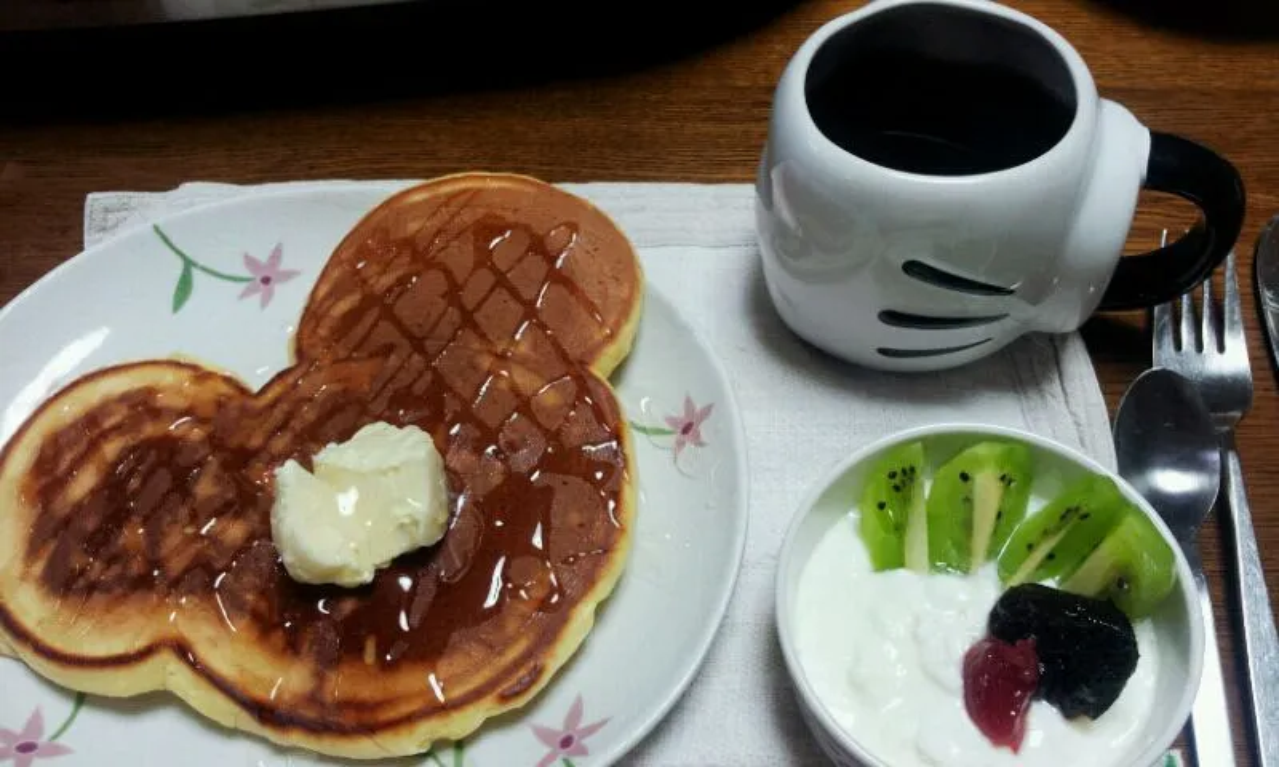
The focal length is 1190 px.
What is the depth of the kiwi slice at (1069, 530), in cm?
32.5
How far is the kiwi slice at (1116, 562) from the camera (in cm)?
31.3
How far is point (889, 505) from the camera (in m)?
0.329
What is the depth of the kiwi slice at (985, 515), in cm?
33.0
